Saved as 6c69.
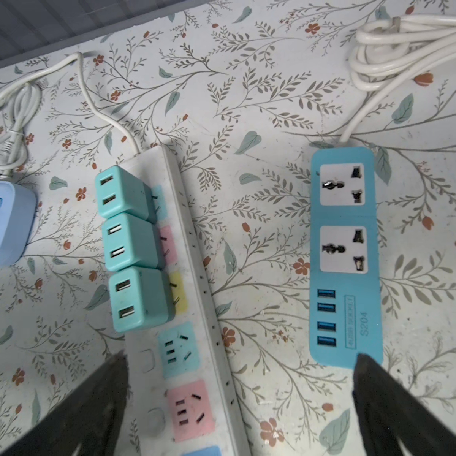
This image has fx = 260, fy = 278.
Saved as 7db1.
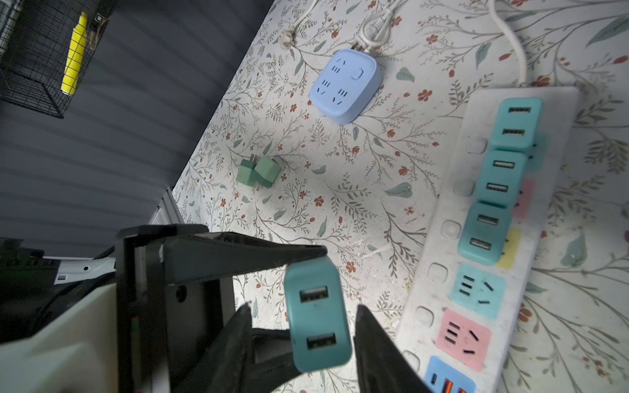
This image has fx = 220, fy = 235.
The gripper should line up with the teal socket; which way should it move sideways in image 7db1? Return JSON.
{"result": "right"}
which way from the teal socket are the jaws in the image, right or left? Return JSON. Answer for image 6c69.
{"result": "right"}
